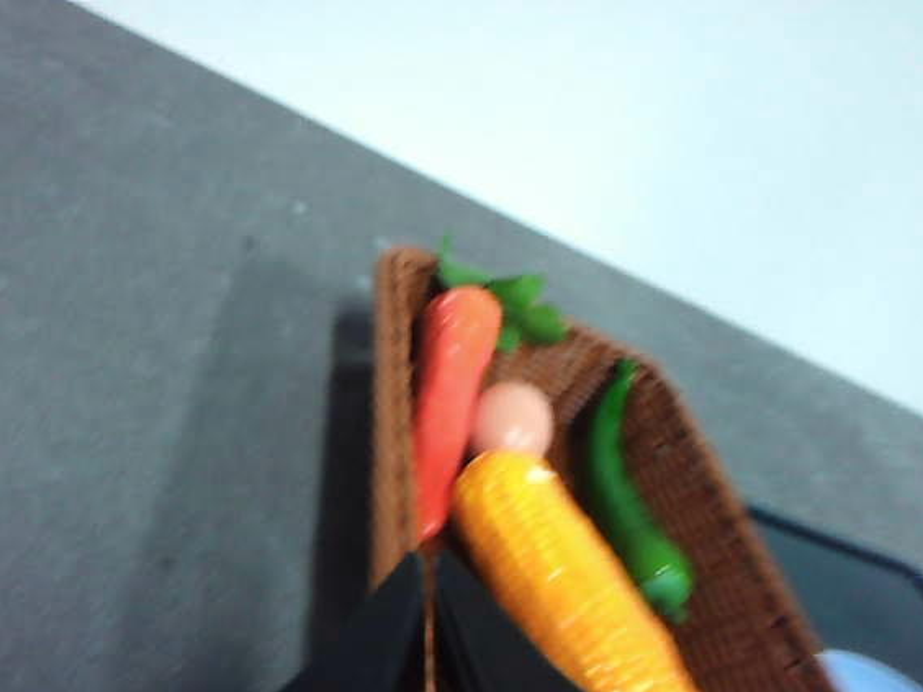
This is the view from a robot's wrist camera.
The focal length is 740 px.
Input: How far should you strafe to line up with the corn? A rough figure will do. Spell it out.
Output: Right four centimetres.
Input: How far should you strafe to line up with the green pepper located at (658, 568)? A rough figure will do. Spell it out.
Output: Right ten centimetres.
Input: How far should you strafe to line up with the brown wicker basket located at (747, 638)? A rough figure will do. Spell it out.
Output: Right thirteen centimetres.
Input: How far does the hand have to reach forward to get level with the green pepper located at (658, 568)? A rough figure will do. Spell it out.
Output: Seventeen centimetres.
Input: Looking through the wrist camera, do I go up or down to face the brown wicker basket head-on?
Output: Down.
Input: In image space from the wrist cam, does the gripper go up or down toward the corn?
Output: Down.
Input: Along the approach axis, how far is the red-orange carrot ahead of the jaws? A rough figure will do. Spell it out.
Output: Twenty-five centimetres.
